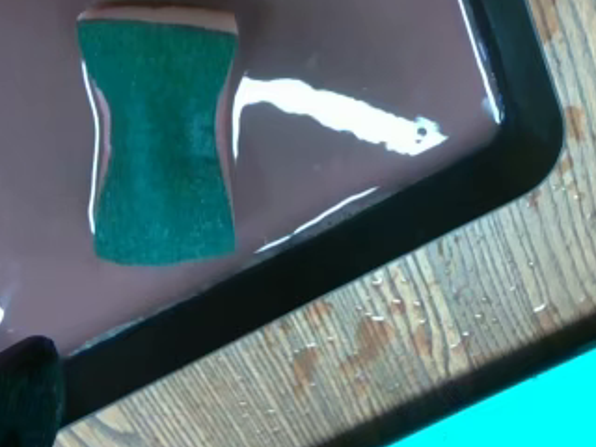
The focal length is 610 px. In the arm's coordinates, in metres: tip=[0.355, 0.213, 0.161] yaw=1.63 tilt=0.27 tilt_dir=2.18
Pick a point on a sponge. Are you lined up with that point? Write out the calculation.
Sponge: pixel (157, 51)
Spot straight below the gripper: (263, 118)
Offset right in the picture ≈ -0.036 m
Offset up in the picture ≈ 0.032 m
Picture right, in the arm's axes = (cos(yaw), sin(yaw)) = (cos(1.63), sin(1.63)) = (-0.059, 0.998)
Picture up, in the arm's axes = (-sin(yaw), cos(yaw)) = (-0.998, -0.059)
Move = offset right × picture right + offset up × picture up = -0.036 × (-0.059, 0.998) + 0.032 × (-0.998, -0.059) = (-0.030, -0.038) m
Goal = tip + move = (0.355, 0.213) + (-0.030, -0.038) = (0.325, 0.175) m
Length of the move = √((-0.030)² + (-0.038)²) = 0.048 m
Lined up (within 0.02 m)? 0.048 ≥ 0.02, so no
